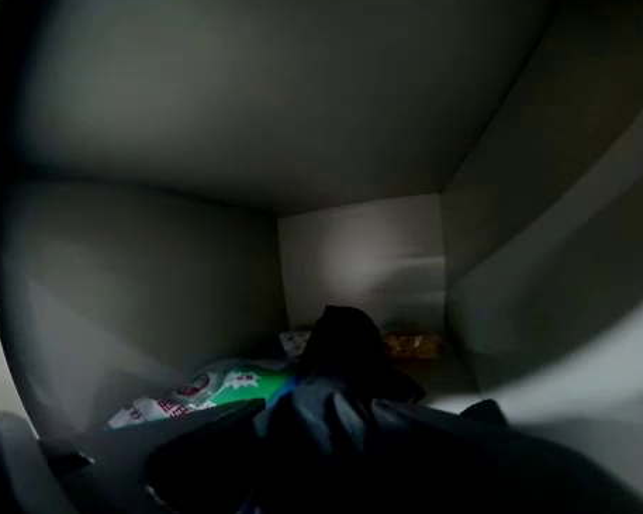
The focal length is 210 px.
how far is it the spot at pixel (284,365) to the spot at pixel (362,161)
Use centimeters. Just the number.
20.8
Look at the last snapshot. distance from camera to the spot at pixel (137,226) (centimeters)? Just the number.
15.6
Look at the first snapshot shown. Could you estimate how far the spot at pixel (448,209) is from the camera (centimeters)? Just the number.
26.8
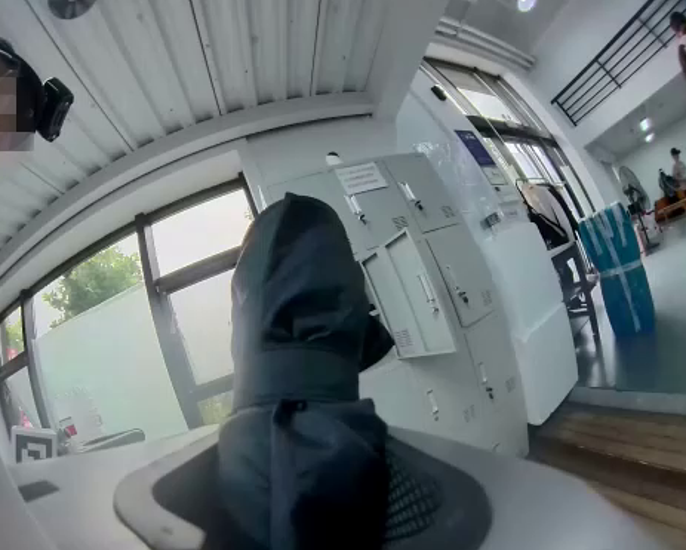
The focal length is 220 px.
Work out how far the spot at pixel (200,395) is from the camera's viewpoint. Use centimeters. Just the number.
117.4
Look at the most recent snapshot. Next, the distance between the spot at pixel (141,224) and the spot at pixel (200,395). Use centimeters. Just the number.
141.2
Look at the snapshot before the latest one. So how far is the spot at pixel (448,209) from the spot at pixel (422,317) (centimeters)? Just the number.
17.0
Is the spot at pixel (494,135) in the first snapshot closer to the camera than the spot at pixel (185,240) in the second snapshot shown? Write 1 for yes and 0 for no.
1
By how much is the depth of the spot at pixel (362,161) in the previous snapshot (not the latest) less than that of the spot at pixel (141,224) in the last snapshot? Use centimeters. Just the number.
114.5
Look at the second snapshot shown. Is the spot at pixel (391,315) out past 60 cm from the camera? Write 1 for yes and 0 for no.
1
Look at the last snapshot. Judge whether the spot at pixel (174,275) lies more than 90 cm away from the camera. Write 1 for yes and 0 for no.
1
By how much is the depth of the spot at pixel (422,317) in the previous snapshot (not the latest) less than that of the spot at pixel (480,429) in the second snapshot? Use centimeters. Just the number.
50.0
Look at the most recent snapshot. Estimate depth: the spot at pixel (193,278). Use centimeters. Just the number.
135.6
